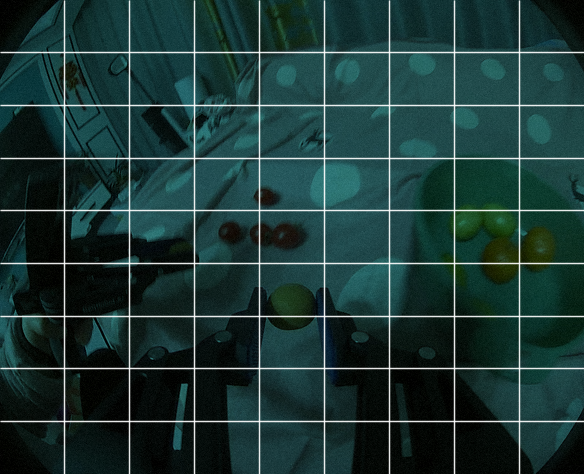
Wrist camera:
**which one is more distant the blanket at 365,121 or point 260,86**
point 260,86

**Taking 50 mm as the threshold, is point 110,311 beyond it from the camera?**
Yes

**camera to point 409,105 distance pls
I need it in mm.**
402

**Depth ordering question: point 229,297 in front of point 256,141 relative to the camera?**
Yes

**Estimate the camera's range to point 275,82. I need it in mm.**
563

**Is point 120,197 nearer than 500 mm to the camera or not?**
No

